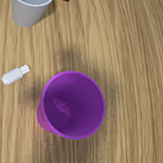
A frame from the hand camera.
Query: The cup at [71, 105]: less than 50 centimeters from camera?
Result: Yep
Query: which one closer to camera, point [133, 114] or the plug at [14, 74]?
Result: The plug at [14, 74]
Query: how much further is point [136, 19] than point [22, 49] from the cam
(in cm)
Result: 15.4 centimeters
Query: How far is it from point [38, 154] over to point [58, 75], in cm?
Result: 13.4 centimeters
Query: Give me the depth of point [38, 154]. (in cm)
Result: 28.5 centimeters
